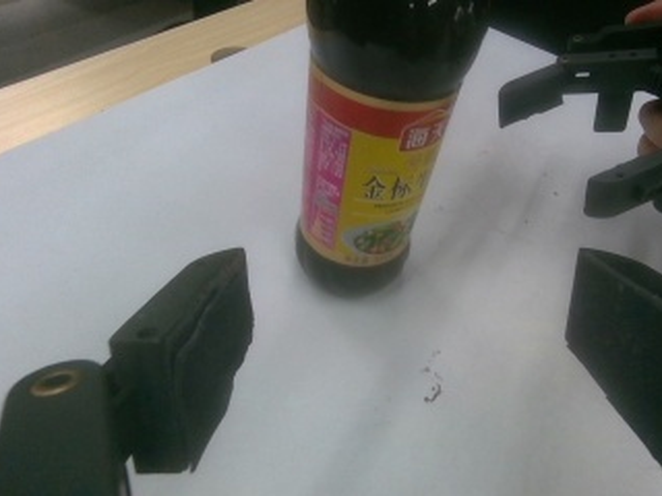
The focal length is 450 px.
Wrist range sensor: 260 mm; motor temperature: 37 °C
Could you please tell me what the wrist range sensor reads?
The wrist range sensor reads 260 mm.

Would you say the bottle at (x=373, y=156) is behind the spot at (x=617, y=249), depth-wise, from the camera's view? Reply YES or NO.
NO

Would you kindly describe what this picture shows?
A dark bottle with a red, yellow and pink label stands on a white surface, with black gripper jaws in the foreground and another black gripper at the upper right.

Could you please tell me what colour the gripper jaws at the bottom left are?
Black

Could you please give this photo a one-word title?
Bottle

What's the additional depth of the spot at (x=50, y=69) compared with the spot at (x=207, y=298)? In mm, please. Leave out the unit.
1470

distance camera the spot at (x=162, y=73)
In mm, please. Leave out the unit.
424

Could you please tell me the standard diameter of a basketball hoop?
18 inches (about 46 cm)

Q: distance between the bottle at (x=373, y=156) and the spot at (x=162, y=73)? In mm, please. Leave out the unit.
327

